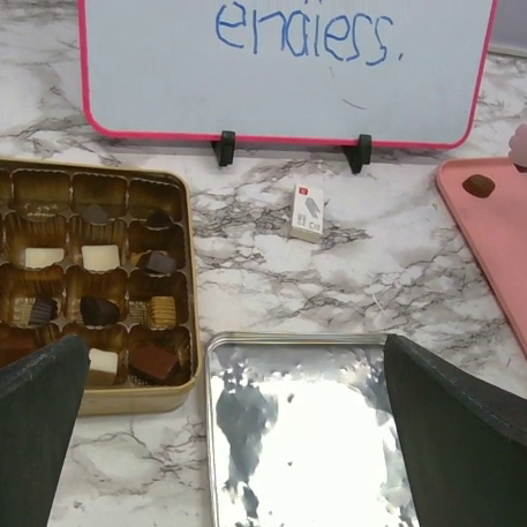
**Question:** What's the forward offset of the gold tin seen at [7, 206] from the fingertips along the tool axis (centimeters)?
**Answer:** 18.7 cm

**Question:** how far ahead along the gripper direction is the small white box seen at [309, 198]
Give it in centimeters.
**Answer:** 29.5 cm

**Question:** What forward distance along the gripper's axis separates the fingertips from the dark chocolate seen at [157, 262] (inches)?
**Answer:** 6.8 in

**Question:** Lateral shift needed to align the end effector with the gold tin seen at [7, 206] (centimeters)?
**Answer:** left: 16.9 cm

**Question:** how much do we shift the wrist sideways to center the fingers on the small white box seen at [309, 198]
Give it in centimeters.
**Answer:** right: 6.0 cm

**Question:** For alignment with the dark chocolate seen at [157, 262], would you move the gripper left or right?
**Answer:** left

